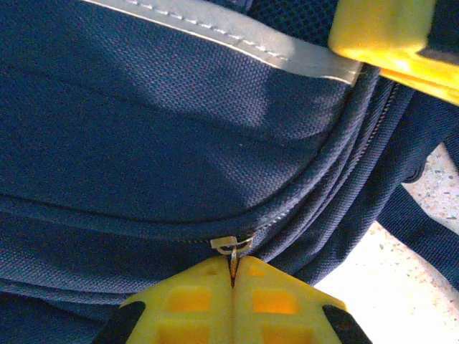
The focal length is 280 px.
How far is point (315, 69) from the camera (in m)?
0.075
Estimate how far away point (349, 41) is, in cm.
6.3
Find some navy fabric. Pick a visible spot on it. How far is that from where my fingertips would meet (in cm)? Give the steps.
Where the fingertips would meet: pixel (233, 274), depth: about 9.3 cm
Navy fabric: pixel (435, 243), depth: about 14.8 cm
Ahead = object depth - fingertip depth = 14.8 - 9.3 = 5.5 cm
Right of the fingertips: about 11.0 cm
Down from the fingertips: about 0.4 cm
Total distance = sqrt(ahead^2 + right^2 + down^2) = sqrt(5.5^2 + 11.0^2 + 0.4^2) = 12.3 cm
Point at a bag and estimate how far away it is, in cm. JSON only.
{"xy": [171, 125], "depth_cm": 7.7}
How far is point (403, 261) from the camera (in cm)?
15.3
